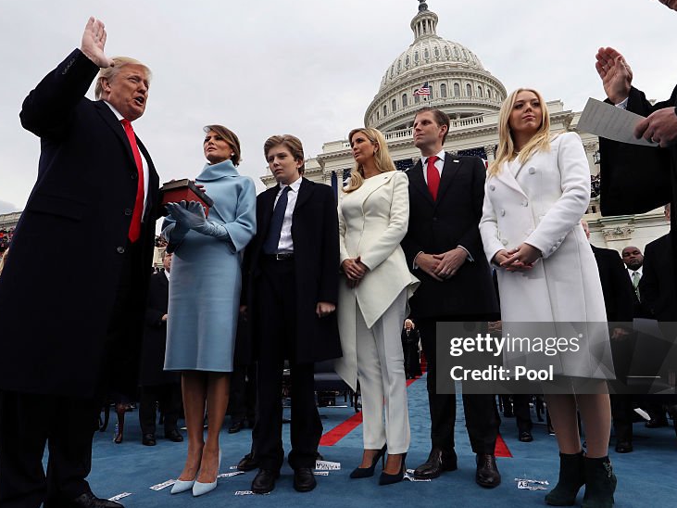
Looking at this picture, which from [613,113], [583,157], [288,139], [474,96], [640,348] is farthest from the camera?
[474,96]

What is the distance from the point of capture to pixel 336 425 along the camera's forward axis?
5.42 m

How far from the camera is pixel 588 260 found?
7.16ft

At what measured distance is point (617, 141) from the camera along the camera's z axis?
5.08 feet

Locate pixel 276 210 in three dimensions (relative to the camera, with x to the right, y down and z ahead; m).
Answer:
(-0.39, -0.28, 2.87)

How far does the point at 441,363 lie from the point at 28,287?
7.06 ft

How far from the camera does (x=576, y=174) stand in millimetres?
2269

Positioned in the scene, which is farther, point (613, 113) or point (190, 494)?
point (190, 494)

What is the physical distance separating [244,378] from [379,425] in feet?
9.91

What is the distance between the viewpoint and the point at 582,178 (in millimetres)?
2255

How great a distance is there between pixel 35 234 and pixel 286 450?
273 centimetres

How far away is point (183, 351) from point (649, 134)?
229 cm

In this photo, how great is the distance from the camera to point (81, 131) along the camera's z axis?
6.75 ft

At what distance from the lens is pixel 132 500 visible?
2327 mm

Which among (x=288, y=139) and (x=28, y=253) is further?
(x=288, y=139)

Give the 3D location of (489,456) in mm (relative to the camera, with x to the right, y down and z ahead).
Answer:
(853, 1140, 2536)

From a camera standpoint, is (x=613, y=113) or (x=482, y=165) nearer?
(x=613, y=113)

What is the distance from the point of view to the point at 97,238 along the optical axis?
198 cm

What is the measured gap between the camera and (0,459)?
185 cm

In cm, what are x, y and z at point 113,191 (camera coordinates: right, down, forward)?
(-103, -29, 208)

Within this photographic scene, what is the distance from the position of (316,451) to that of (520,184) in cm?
188

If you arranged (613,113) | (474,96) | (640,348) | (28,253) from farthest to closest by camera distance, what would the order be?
(474,96) → (640,348) → (28,253) → (613,113)

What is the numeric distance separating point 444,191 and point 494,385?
1.24 m
